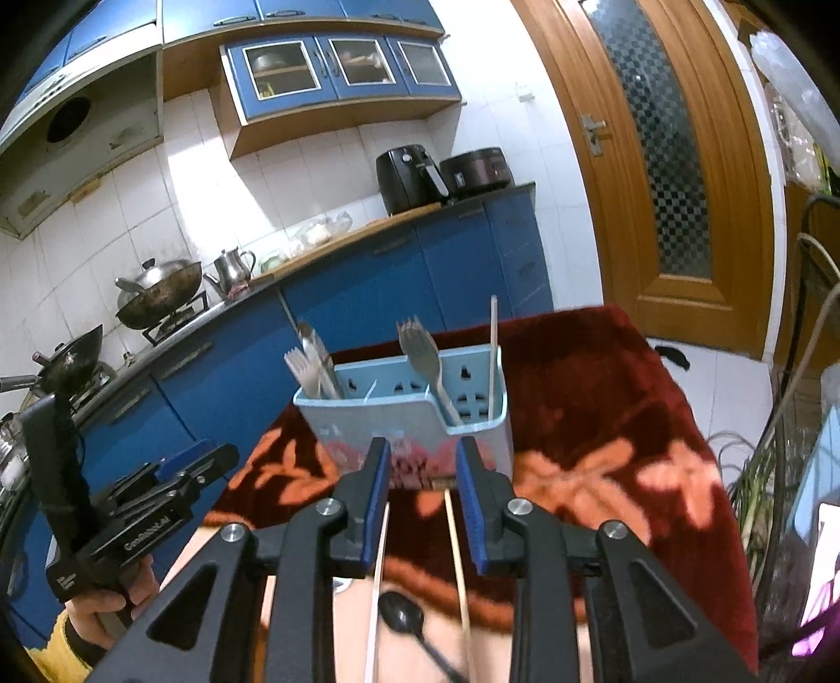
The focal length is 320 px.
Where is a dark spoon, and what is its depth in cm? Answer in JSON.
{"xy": [400, 612], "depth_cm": 18.1}
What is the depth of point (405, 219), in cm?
88.9
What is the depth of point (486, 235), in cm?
117.1
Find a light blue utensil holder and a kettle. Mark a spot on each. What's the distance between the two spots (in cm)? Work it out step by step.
Light blue utensil holder: at (389, 402), depth ≈ 24.4 cm
Kettle: at (231, 269), depth ≈ 95.6 cm
Gap in the image plane ≈ 73.7 cm
Depth gap = 95.6 - 24.4 = 71.2 cm
Distance = sqrt(gap in the image plane^2 + depth gap^2) = sqrt(73.7^2 + 71.2^2) = 102.5 cm
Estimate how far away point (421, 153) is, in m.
1.104
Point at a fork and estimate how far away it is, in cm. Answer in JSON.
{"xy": [418, 344], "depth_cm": 27.5}
